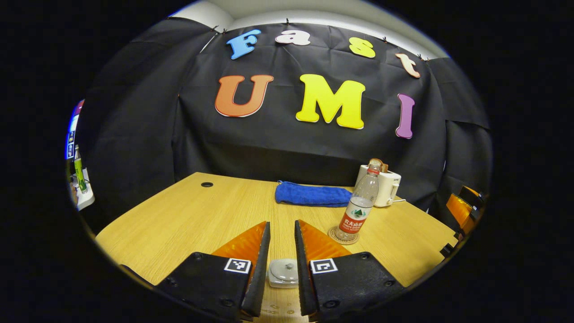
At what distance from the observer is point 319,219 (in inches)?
15.56

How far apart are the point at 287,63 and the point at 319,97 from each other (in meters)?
0.302

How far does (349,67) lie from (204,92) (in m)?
0.831

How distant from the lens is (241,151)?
653 mm

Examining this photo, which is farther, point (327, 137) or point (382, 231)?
point (327, 137)

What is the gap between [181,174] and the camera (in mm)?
660

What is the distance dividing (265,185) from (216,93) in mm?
617

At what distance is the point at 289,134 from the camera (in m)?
0.638

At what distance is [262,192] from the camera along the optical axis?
552mm

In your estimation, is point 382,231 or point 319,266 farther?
point 382,231

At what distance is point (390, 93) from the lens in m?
0.559

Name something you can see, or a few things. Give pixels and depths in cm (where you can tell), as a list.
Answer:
- folded blue towel (311, 194): 50.9 cm
- water bottle (361, 204)
- wooden table (188, 215): 30.4 cm
- white teapot (283, 272): 13.0 cm
- white toaster (385, 187): 43.9 cm
- round coaster (345, 242): 28.2 cm

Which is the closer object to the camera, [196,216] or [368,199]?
[368,199]

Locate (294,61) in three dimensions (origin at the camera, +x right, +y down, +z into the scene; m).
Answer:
(0.051, -0.640, 0.593)

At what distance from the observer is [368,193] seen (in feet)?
0.824

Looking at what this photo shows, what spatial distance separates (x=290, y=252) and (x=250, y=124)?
60.3 centimetres

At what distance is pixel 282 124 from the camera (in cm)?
63.5

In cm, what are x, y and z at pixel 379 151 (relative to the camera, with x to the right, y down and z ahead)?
(48.2, -7.4, 62.4)
